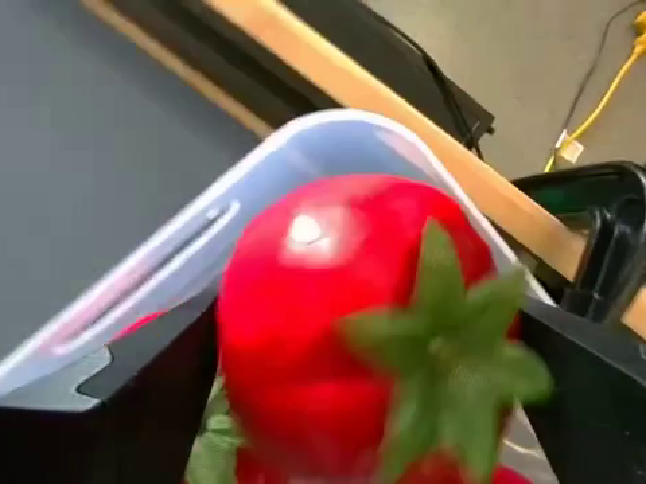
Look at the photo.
Is the gap between the camera and the spot at (x=35, y=331) smaller than 40cm? Yes or no?
yes
distance camera the spot at (x=540, y=19)
No need to be exact. Tell me briefly.
99cm.
How far is the spot at (x=63, y=178) from where the picture was taken? No need to be exact. Answer in a sentence.
That's 18cm.
The spot at (x=365, y=254): less than 6.1cm from camera? Yes or no?
no
Which of the spot at (x=205, y=444) or the spot at (x=32, y=313) is the shorter distance from the camera? Tell me briefly.
Going with the spot at (x=205, y=444).
Range to the spot at (x=174, y=198)? No need to be exact. Answer in a sentence.
It's about 18cm away.
